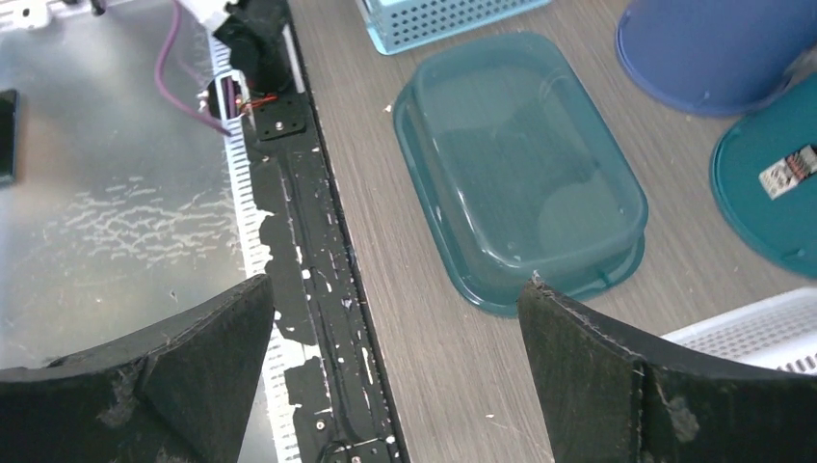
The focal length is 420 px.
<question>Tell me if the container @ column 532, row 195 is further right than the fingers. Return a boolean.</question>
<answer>True</answer>
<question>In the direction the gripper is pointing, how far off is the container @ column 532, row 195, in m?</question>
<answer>0.240 metres.</answer>
